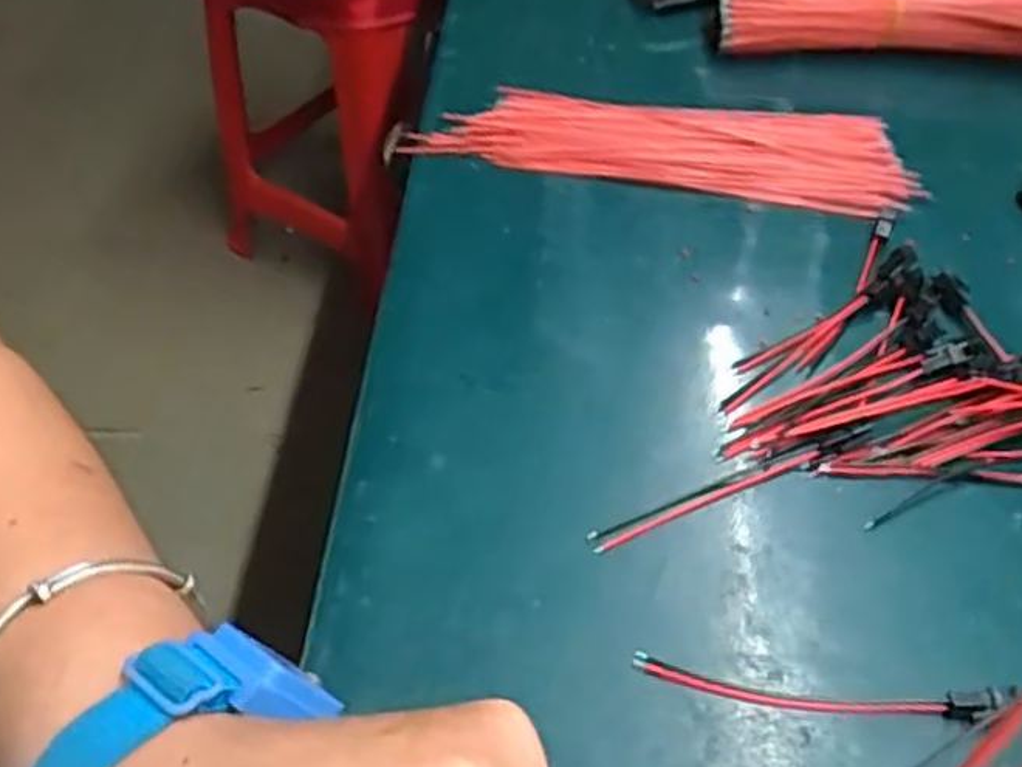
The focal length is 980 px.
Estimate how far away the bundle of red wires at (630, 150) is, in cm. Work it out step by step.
Edge pixels: (408, 134), (924, 190)
Physical size ≈ 23.2 cm
Size in pixels = √((924 - 408)² + (190 - 134)²) = 519 px
Distance from the camera = focal length · physical size / size in pixels = 980 · 23.2 / 519 = 43.8 cm
